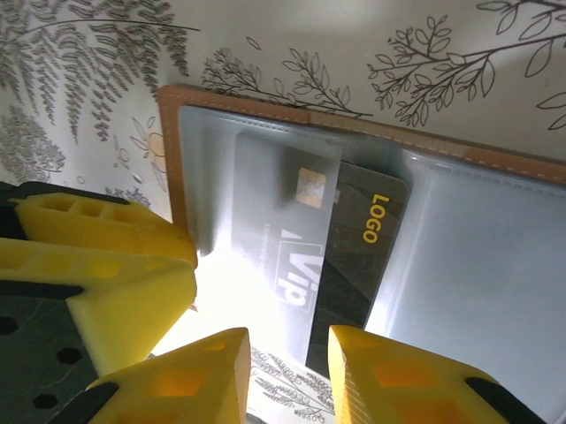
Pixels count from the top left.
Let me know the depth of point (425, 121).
~90 mm
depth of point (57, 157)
~186 mm
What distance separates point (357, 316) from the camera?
~112 mm
